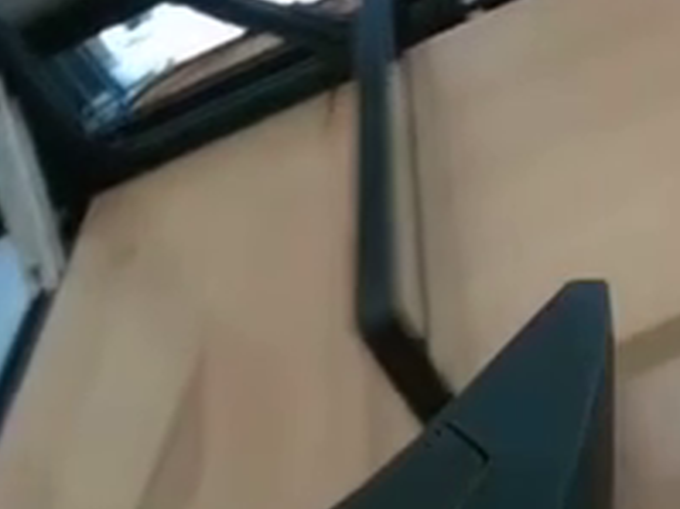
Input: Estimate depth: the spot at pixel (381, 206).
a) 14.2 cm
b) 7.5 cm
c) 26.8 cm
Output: c) 26.8 cm
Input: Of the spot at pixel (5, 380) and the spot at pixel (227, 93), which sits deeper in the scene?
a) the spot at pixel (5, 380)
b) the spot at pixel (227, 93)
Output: b) the spot at pixel (227, 93)
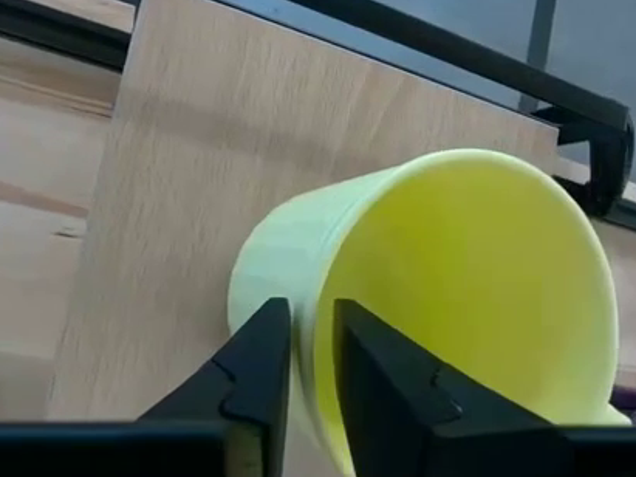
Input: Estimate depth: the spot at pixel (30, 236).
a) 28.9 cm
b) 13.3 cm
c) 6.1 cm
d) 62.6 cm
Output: a) 28.9 cm
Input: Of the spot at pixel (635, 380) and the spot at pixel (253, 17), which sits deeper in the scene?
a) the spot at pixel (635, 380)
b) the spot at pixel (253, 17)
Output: a) the spot at pixel (635, 380)
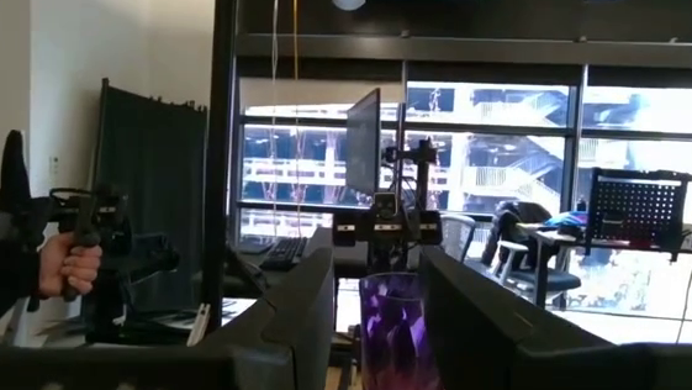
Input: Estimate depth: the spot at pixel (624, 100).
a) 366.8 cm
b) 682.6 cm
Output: a) 366.8 cm
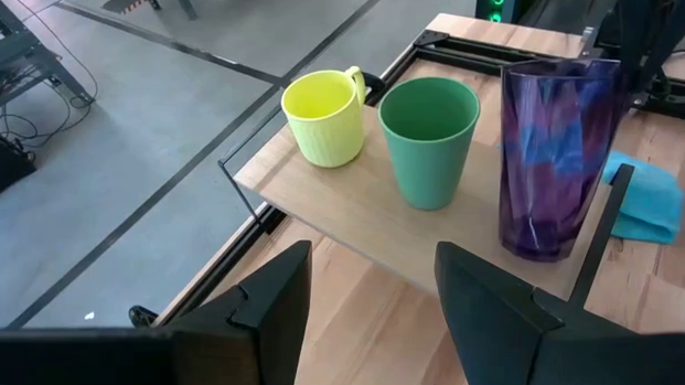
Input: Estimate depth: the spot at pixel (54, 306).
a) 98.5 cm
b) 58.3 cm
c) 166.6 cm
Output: c) 166.6 cm
